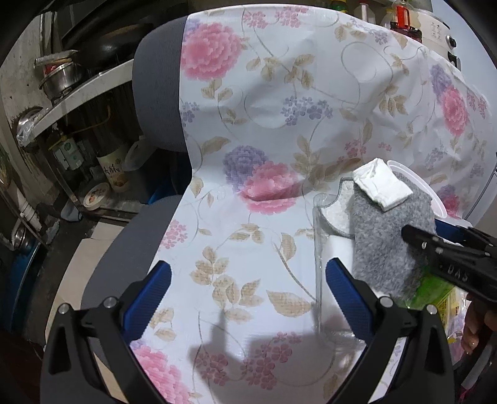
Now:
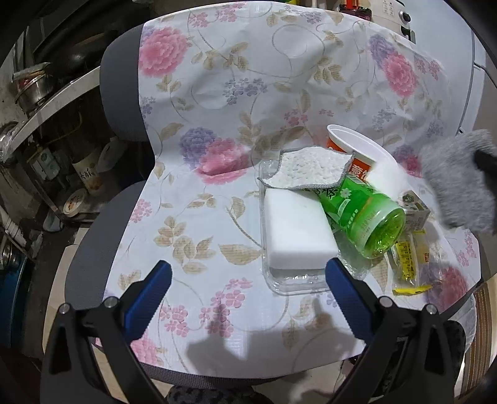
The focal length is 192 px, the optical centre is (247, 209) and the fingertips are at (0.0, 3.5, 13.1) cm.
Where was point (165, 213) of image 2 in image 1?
[203, 241]
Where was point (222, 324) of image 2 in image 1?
[265, 377]
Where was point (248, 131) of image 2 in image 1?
[305, 159]
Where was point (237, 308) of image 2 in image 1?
[283, 362]
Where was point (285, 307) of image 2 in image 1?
[331, 364]
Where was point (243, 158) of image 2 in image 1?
[294, 186]
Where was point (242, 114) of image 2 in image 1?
[300, 139]
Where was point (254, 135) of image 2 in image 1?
[311, 163]
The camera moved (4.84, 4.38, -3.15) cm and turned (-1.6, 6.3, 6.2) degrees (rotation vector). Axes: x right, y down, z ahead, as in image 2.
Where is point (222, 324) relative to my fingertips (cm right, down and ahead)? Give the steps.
Match in image 1: (265, 377)
Lens distortion: too large to triangulate
Depth ~ 18.0 cm
Right of the camera ~ -2.8 cm
Down from the camera ~ 12.5 cm
Offset = (right, down, depth) - fingertips = (-2.8, 12.5, 18.0) - (0.0, 3.5, 13.1) = (-2.8, 9.0, 4.9) cm
If I closed now, would that point be between the fingertips? no
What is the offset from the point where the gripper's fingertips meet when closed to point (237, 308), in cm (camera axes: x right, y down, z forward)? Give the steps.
Match in image 1: (283, 362)
Lens distortion: too large to triangulate
Depth ~ 19.2 cm
Right of the camera ~ -1.2 cm
Down from the camera ~ 10.9 cm
Offset = (right, down, depth) - fingertips = (-1.2, 10.9, 19.2) - (0.0, 3.5, 13.1) = (-1.2, 7.4, 6.1) cm
If I closed now, would that point be between the fingertips? no
